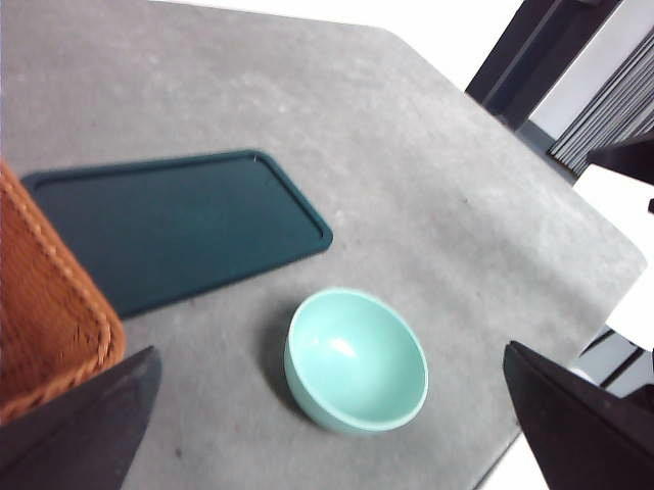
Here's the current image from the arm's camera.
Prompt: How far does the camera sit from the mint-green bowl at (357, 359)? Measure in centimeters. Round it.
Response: Roughly 41 cm from the viewpoint.

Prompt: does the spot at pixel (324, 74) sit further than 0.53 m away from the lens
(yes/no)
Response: Yes

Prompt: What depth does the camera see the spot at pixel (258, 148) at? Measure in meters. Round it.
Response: Its depth is about 0.57 m.

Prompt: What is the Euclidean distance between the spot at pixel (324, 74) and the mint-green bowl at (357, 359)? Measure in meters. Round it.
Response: Around 0.55 m.

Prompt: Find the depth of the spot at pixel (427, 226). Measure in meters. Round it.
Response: That's 0.62 m.

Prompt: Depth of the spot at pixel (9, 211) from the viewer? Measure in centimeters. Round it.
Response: About 31 cm from the camera.

